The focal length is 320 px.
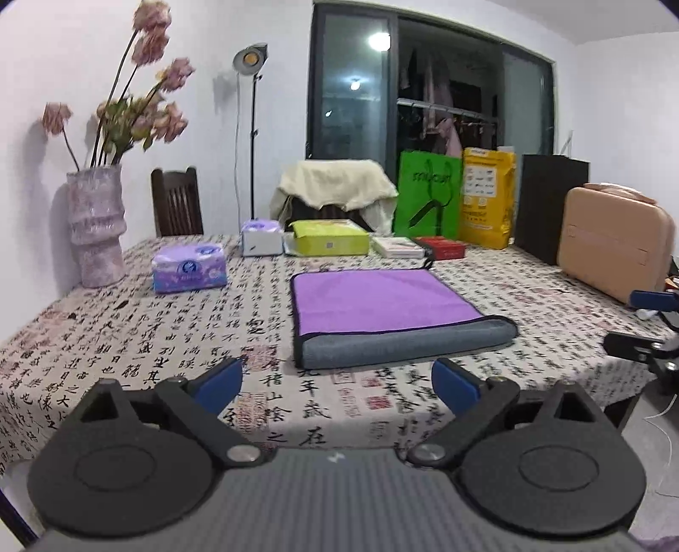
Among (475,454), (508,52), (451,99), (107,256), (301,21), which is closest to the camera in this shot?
(475,454)

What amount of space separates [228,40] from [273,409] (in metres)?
2.364

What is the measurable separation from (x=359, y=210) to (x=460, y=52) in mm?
2319

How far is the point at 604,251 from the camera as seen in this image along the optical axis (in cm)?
53.7

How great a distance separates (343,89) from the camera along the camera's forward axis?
207.7 centimetres

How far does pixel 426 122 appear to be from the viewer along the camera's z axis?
3.164 m

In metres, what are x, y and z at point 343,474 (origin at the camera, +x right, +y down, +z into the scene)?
(0.001, 0.037, 0.053)

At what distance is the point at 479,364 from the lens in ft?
1.123

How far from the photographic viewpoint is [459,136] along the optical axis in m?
3.032

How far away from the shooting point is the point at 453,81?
9.708 feet

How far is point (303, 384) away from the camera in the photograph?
31.0 cm

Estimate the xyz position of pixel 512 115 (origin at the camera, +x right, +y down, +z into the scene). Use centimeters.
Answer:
(158.9, -151.9, 226.4)

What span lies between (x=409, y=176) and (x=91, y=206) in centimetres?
79.4

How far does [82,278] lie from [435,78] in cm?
377.6

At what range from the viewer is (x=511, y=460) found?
5.1cm

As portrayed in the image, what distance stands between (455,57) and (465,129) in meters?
0.904

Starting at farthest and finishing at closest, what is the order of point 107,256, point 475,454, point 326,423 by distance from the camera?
point 107,256, point 326,423, point 475,454

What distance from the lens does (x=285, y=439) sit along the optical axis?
0.840 feet

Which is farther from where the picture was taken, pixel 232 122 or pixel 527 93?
pixel 527 93

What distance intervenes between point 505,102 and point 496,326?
279.6 cm

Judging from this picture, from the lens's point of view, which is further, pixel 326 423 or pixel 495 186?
pixel 495 186

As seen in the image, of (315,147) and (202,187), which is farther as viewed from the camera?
(315,147)

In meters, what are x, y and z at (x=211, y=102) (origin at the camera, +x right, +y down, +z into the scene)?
(-0.753, -1.076, 1.562)
